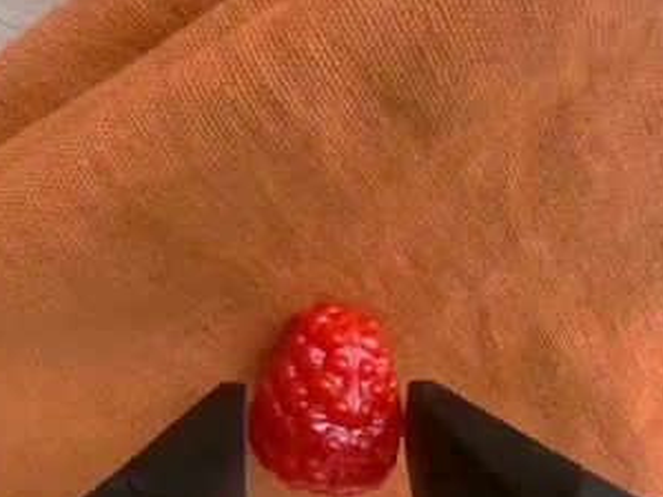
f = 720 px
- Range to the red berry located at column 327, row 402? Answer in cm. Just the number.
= 9.8
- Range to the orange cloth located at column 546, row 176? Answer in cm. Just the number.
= 9.8
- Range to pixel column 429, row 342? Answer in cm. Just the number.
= 10.8
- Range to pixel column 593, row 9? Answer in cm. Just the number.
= 8.9
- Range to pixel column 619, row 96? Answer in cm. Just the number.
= 9.5
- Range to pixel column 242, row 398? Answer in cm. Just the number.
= 9.8
